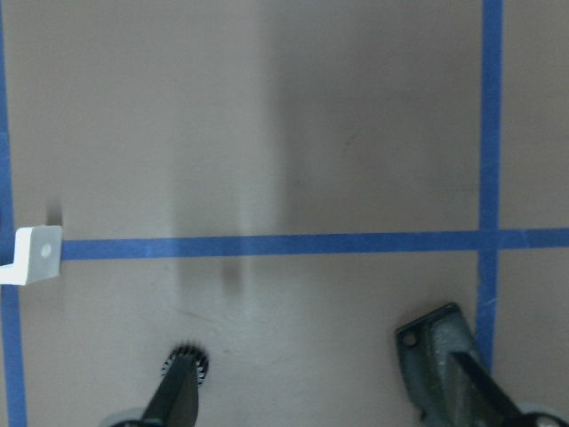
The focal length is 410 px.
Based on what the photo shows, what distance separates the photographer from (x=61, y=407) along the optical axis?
0.212m

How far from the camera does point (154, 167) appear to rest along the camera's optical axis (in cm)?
20.2

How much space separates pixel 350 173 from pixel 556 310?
0.422ft

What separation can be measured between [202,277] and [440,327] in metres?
0.121

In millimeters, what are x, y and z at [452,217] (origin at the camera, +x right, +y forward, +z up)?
(83, 207, -1)

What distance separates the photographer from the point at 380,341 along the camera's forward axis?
0.212 meters

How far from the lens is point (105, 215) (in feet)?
0.667

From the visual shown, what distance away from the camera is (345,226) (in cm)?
20.6

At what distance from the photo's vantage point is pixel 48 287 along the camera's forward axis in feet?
0.676

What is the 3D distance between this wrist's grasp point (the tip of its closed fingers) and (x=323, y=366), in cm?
5.7

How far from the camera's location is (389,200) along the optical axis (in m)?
0.205

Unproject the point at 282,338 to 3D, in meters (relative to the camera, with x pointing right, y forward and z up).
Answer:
(-0.002, 0.211, -0.063)

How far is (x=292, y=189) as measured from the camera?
0.204m

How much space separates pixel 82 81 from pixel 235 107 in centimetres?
7.4

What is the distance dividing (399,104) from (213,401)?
6.97 inches

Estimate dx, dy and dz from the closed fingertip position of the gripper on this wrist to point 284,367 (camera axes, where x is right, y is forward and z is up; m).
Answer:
(-0.014, 0.052, -0.021)

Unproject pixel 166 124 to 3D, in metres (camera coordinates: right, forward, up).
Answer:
(-0.058, 0.200, 0.044)

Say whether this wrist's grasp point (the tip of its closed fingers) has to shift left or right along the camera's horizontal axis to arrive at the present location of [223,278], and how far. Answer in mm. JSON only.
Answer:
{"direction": "left", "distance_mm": 44}

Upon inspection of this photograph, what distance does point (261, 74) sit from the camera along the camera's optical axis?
0.651ft

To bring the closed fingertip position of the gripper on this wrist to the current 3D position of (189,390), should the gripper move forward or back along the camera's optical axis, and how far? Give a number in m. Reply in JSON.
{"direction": "back", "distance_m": 0.024}

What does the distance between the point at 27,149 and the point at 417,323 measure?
0.211 m

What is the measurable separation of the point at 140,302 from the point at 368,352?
4.67 inches
